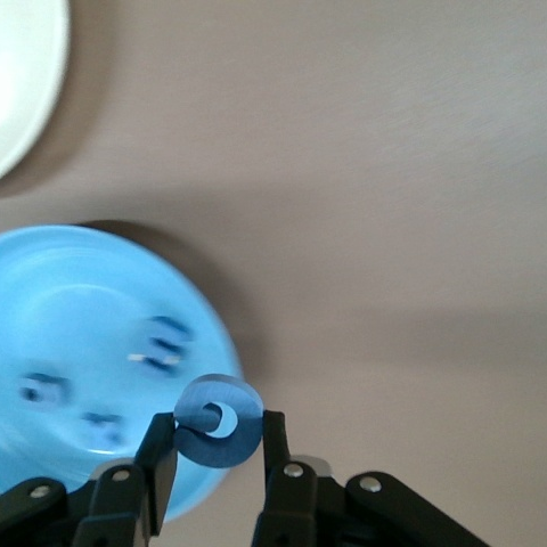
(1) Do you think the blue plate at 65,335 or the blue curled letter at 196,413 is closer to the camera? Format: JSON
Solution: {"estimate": "blue curled letter"}
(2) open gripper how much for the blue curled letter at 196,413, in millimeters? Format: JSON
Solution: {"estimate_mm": 28}
